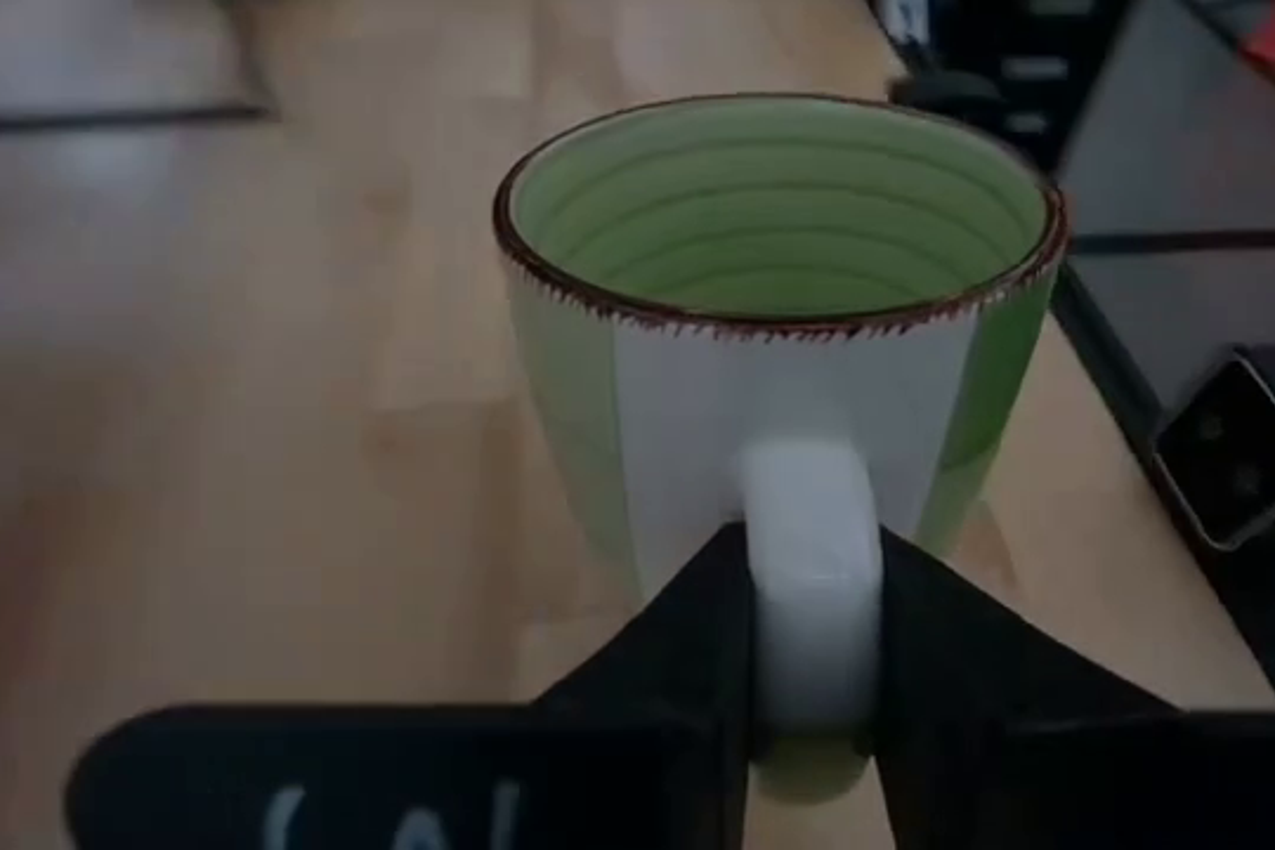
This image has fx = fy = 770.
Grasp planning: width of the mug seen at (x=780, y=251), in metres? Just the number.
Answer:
0.075
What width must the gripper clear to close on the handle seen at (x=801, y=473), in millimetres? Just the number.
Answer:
14
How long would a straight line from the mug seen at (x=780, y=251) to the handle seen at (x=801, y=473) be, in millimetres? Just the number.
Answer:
77
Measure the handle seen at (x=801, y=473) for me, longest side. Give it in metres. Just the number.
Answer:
0.036
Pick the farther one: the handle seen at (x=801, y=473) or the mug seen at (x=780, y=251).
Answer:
mug
